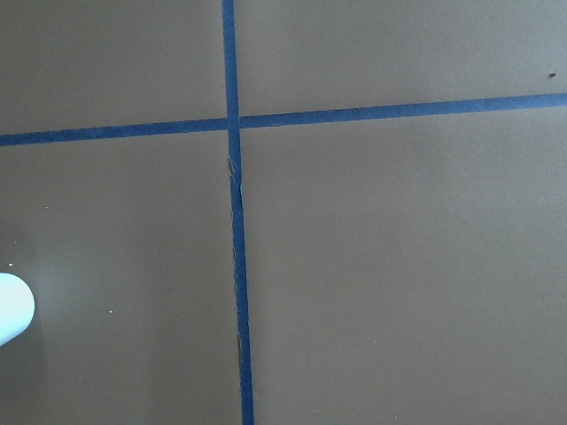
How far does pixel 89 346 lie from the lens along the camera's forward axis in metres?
0.359

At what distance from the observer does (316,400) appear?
0.345 m

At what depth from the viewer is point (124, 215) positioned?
1.167 ft

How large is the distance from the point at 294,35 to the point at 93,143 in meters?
0.197

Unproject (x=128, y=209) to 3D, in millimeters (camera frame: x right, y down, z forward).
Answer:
(-135, -2, 355)

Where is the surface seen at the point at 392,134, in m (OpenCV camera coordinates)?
(0.090, -0.064, 0.340)

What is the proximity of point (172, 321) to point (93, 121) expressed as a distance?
0.614 feet

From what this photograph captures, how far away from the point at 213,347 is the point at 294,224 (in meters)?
0.126

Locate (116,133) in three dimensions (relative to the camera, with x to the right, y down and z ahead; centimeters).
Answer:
(-14.6, -6.8, 35.6)

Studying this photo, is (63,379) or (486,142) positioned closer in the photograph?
(486,142)

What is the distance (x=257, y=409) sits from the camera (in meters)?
0.348

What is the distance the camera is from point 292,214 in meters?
0.346

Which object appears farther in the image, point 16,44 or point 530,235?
point 16,44

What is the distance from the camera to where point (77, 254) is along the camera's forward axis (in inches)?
14.13

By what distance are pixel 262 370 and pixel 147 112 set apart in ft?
0.794

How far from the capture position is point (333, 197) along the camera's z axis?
0.344 metres

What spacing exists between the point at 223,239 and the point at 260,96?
12.5 cm

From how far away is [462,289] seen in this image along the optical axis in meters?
0.337

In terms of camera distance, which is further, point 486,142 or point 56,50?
point 56,50

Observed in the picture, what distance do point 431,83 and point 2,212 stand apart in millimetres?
388

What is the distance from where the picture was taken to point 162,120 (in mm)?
353
